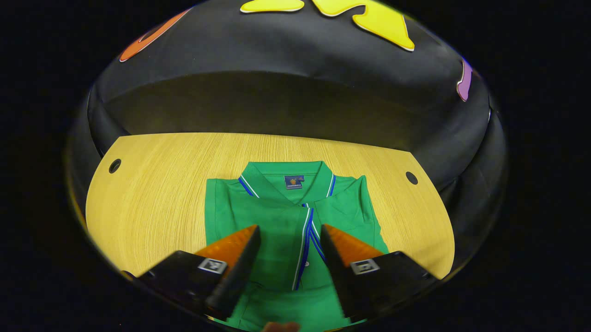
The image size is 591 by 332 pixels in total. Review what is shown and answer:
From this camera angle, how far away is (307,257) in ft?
0.571

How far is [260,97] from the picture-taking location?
0.240 meters

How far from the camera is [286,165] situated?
0.285 meters

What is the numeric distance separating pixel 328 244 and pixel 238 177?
7.61 inches

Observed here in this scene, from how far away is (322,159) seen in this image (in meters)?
0.329

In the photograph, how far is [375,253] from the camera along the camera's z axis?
8.1cm

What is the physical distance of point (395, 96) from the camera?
23.4 centimetres

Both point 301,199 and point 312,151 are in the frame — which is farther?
point 312,151

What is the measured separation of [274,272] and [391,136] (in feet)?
1.544

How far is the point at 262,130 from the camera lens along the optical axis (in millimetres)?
326

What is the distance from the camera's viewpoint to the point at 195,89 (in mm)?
189

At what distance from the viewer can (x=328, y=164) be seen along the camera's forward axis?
0.324 meters

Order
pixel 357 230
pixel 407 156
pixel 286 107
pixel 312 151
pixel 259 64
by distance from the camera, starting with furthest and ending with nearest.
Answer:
pixel 407 156 > pixel 312 151 > pixel 286 107 > pixel 357 230 > pixel 259 64

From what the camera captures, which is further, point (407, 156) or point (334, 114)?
point (407, 156)

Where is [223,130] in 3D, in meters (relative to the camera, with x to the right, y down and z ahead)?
(-0.168, -0.099, 0.308)

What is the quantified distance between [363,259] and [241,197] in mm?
202

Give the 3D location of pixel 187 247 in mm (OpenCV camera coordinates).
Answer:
(-161, 136, 146)

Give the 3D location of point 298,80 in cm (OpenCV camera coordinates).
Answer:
(0.7, -17.2, 21.5)

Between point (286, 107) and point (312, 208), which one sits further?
point (286, 107)

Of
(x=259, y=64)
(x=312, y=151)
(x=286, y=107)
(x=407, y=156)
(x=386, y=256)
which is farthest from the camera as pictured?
(x=407, y=156)

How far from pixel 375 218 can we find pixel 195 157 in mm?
383

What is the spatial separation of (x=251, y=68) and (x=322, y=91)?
13.6 cm

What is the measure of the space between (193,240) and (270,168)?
0.653 feet
